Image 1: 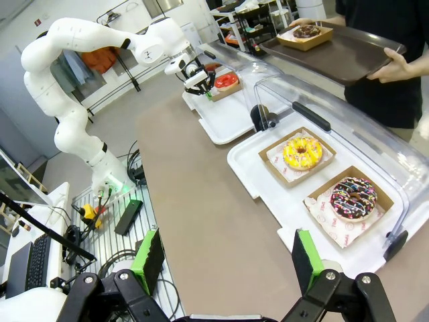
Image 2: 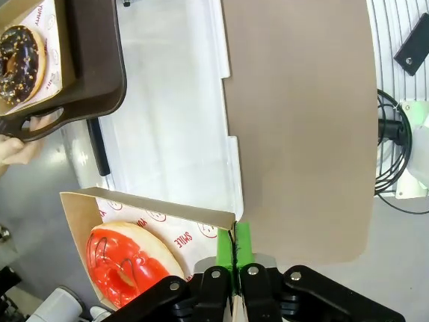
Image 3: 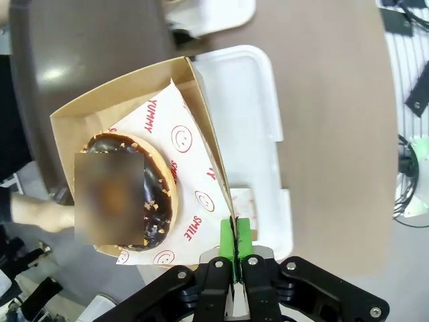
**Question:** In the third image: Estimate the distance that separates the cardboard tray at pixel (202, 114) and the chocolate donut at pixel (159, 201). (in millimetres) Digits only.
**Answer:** 67

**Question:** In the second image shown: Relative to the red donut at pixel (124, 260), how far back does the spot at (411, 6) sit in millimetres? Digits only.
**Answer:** 247

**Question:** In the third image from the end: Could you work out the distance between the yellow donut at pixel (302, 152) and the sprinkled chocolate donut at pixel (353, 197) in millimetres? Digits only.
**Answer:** 180

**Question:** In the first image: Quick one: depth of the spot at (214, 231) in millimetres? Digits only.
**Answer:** 535

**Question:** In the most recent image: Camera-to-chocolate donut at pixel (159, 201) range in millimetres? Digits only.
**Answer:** 154

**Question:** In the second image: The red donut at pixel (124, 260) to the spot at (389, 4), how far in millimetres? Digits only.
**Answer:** 661

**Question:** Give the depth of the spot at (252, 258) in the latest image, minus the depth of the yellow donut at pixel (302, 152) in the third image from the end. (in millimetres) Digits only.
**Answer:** -441

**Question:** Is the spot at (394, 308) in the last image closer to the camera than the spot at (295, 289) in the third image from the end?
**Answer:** No

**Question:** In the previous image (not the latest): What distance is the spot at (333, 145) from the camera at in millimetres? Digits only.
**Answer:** 438

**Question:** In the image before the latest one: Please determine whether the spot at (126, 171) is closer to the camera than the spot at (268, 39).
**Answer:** No

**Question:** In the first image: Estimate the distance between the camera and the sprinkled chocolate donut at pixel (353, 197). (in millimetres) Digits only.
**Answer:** 408

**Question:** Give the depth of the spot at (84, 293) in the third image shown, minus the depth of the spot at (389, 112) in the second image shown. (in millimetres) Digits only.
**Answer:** 2219

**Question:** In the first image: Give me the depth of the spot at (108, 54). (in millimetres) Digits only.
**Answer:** 3266

